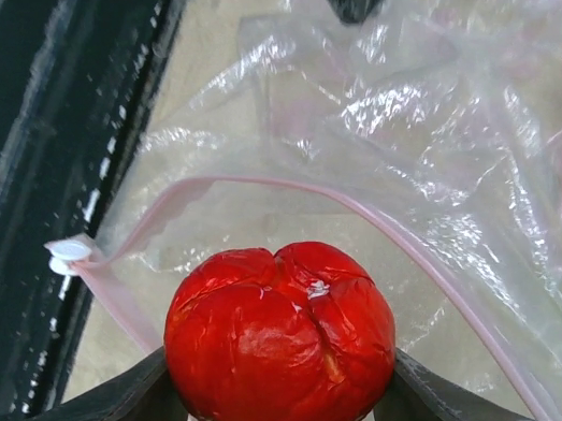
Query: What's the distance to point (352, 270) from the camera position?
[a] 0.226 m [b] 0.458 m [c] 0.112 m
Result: [c] 0.112 m
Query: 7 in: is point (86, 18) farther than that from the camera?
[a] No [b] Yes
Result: [b] Yes
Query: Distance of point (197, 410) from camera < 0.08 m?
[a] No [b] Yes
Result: [a] No
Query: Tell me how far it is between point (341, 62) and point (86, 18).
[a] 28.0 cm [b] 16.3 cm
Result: [b] 16.3 cm
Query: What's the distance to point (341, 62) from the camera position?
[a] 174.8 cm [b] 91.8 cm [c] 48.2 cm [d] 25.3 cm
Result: [d] 25.3 cm
